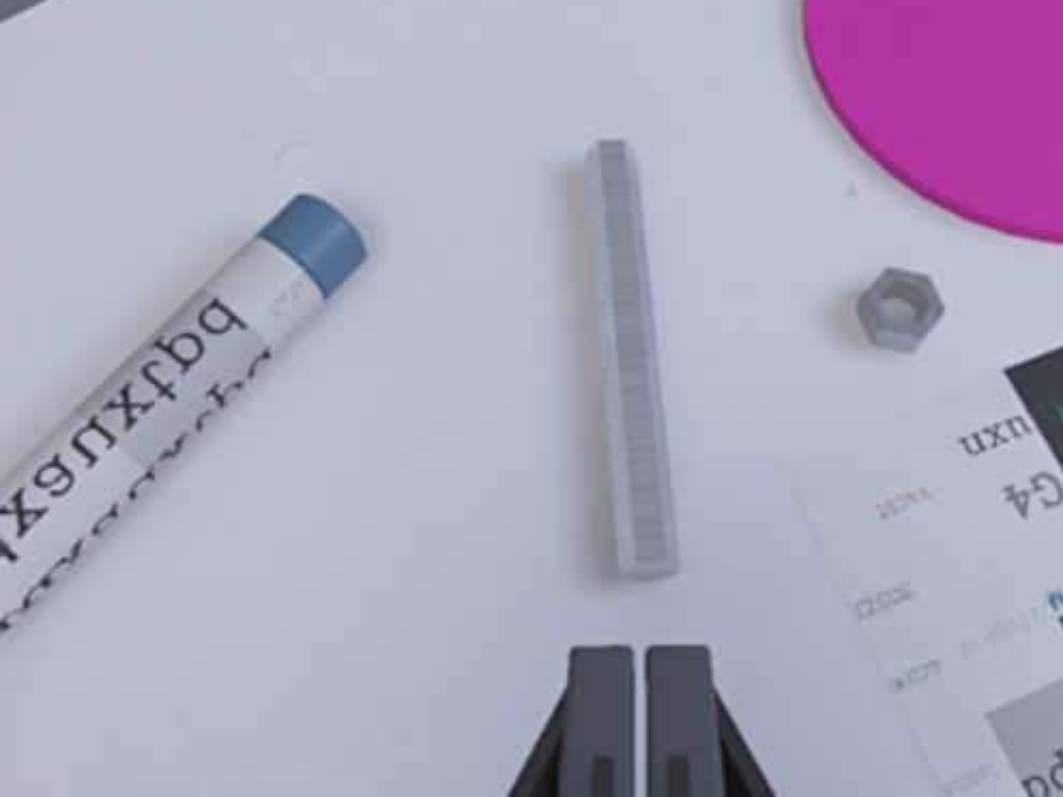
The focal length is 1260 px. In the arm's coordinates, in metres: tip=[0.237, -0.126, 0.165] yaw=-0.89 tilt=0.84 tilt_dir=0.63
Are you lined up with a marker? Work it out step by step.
Marker: at (80, 477)
Spot straight below the gripper: (611, 784)
Error right in the picture ≈ -0.080 m
Error up in the picture ≈ 0.041 m
Picture right, in the arm's axes = (cos(yaw), sin(yaw)) = (cos(-0.89), sin(-0.89)) = (0.629, -0.777)
Picture up, in the arm's axes = (-sin(yaw), cos(yaw)) = (0.777, 0.629)
Move = error right × picture right + error up × picture up = -0.080 × (0.629, -0.777) + 0.041 × (0.777, 0.629) = (-0.018, 0.088) m
New position = tip + move = (0.237, -0.126) + (-0.018, 0.088) = (0.219, -0.038) m
Length of the move = √((-0.018)² + 0.088²) = 0.090 m
Lined up (within 0.02 m)? 0.090 ≥ 0.02, so no
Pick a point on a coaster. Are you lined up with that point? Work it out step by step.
Coaster: at (1046, 46)
Spot straight below the gripper: (611, 784)
Error right in the picture ≈ 0.087 m
Error up in the picture ≈ 0.138 m
Picture right, in the arm's axes = (cos(yaw), sin(yaw)) = (cos(-0.89), sin(-0.89)) = (0.629, -0.777)
Picture up, in the arm's axes = (-sin(yaw), cos(yaw)) = (0.777, 0.629)
Move = error right × picture right + error up × picture up = 0.087 × (0.629, -0.777) + 0.138 × (0.777, 0.629) = (0.162, 0.019) m
New position = tip + move = (0.237, -0.126) + (0.162, 0.019) = (0.399, -0.107) m
Length of the move = √(0.162² + 0.019²) = 0.163 m
Lined up (within 0.02 m)? 0.163 ≥ 0.02, so no
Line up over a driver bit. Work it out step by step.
Driver bit: at (630, 368)
Spot straight below the gripper: (611, 784)
Error right in the picture ≈ 0.003 m
Error up in the picture ≈ 0.064 m
Picture right, in the arm's axes = (cos(yaw), sin(yaw)) = (cos(-0.89), sin(-0.89)) = (0.629, -0.777)
Picture up, in the arm's axes = (-sin(yaw), cos(yaw)) = (0.777, 0.629)
Move = error right × picture right + error up × picture up = 0.003 × (0.629, -0.777) + 0.064 × (0.777, 0.629) = (0.052, 0.038) m
New position = tip + move = (0.237, -0.126) + (0.052, 0.038) = (0.289, -0.088) m
Length of the move = √(0.052² + 0.038²) = 0.064 m
Lined up before moving (within 0.02 m)? 0.064 ≥ 0.02, so no
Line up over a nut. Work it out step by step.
Nut: at (905, 291)
Spot straight below the gripper: (611, 784)
Error right in the picture ≈ 0.053 m
Error up in the picture ≈ 0.082 m
Picture right, in the arm's axes = (cos(yaw), sin(yaw)) = (cos(-0.89), sin(-0.89)) = (0.629, -0.777)
Picture up, in the arm's axes = (-sin(yaw), cos(yaw)) = (0.777, 0.629)
Move = error right × picture right + error up × picture up = 0.053 × (0.629, -0.777) + 0.082 × (0.777, 0.629) = (0.097, 0.010) m
New position = tip + move = (0.237, -0.126) + (0.097, 0.010) = (0.334, -0.116) m
Length of the move = √(0.097² + 0.010²) = 0.098 m
Lined up before moving (within 0.02 m)? 0.098 ≥ 0.02, so no
